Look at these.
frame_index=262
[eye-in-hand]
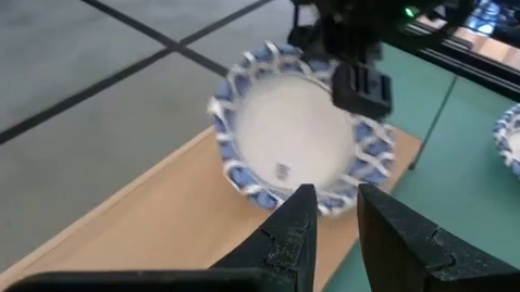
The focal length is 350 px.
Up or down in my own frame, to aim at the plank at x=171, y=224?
Down
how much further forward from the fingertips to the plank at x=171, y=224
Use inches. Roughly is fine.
7in
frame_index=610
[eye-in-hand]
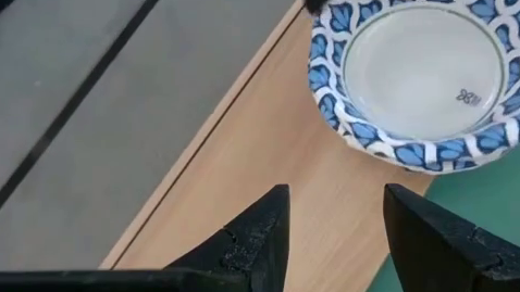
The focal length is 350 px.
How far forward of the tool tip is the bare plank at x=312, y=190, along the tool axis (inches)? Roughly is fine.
7in
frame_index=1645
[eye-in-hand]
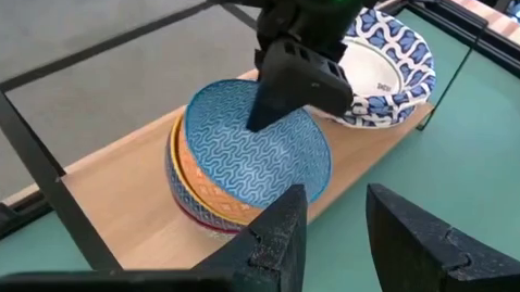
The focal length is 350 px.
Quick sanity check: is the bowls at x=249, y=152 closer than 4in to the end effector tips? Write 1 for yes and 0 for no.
0
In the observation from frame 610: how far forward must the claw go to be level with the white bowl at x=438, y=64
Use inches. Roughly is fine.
8in
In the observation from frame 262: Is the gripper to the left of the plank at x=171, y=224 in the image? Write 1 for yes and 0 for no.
0
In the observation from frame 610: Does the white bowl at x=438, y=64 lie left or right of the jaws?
Right
